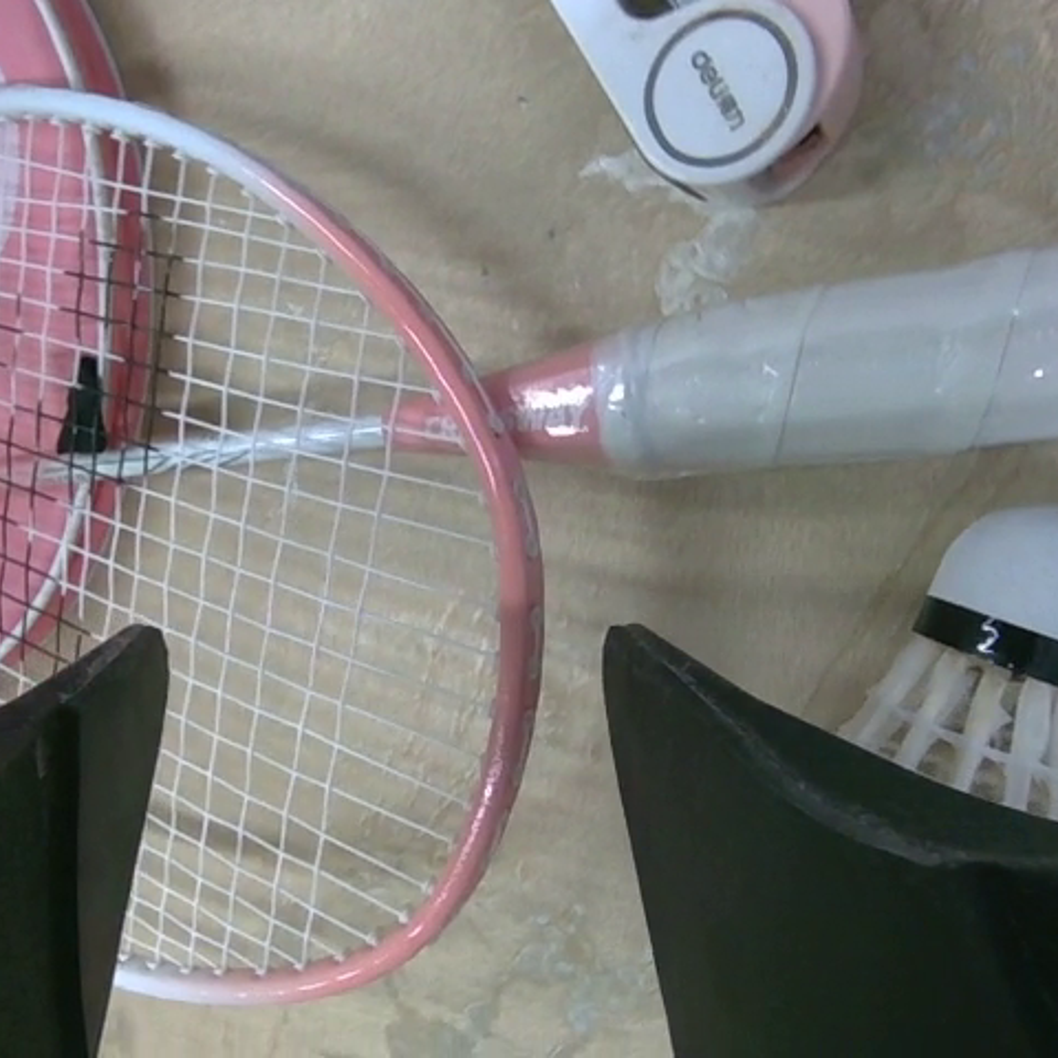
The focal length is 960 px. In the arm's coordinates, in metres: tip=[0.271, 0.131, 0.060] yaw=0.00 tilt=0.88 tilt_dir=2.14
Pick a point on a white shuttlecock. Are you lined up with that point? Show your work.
White shuttlecock: pixel (984, 715)
Going straight down, the gripper lands at: (531, 578)
Error right in the image ≈ 0.080 m
Error up in the image ≈ -0.007 m
Image right, in the arm's axes = (cos(yaw), sin(yaw)) = (cos(0.00), sin(0.00)) = (1.000, 0.000)
Image up, in the arm's axes = (-sin(yaw), cos(yaw)) = (0.000, 1.000)
Move = error right × image right + error up × image up = 0.080 × (1.000, 0.000) + (-0.007) × (0.000, 1.000) = (0.080, -0.007) m
Target = tip + move = (0.271, 0.131) + (0.080, -0.007) = (0.351, 0.124) m
Distance to move = √(0.080² + (-0.007)²) = 0.080 m
Lined up (within 0.02 m)? 0.080 ≥ 0.02, so no
